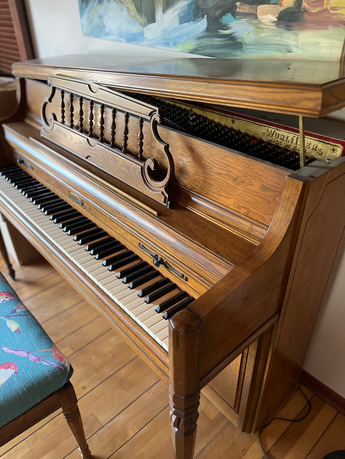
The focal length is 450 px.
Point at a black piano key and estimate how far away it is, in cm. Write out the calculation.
Location: (153, 287)
Endpoints: (138, 296), (168, 278)
Size in the image = √((168 - 138)² + (296 - 278)²) = 35 px
True size ≈ 8.0 cm
Distance = focal length × true size / size in the image = 450 × 8.0 / 35 = 102.9 cm
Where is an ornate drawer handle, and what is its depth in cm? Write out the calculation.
Location: (162, 261)
Endpoints: (138, 244), (186, 280)
Size in the image = √((186 - 138)² + (280 - 244)²) = 60 px
True size ≈ 14.0 cm
Distance = focal length × true size / size in the image = 450 × 14.0 / 60 = 105.0 cm
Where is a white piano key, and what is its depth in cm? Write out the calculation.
Location: (146, 308)
Endpoints: (130, 315), (179, 291)
Size in the image = √((179 - 130)² + (315 - 291)²) = 55 px
True size ≈ 12.0 cm
Distance = focal length × true size / size in the image = 450 × 12.0 / 55 = 98.2 cm
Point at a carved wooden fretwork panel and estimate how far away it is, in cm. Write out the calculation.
Location: (98, 144)
Endpoints: (48, 82), (168, 182)
Size in the image = √((168 - 48)² + (182 - 82)²) = 156 px
True size ≈ 42.4 cm
Distance = focal length × true size / size in the image = 450 × 42.4 / 156 = 122.3 cm
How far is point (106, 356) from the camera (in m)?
1.54
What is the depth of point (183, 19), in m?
1.29
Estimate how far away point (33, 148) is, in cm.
149.4
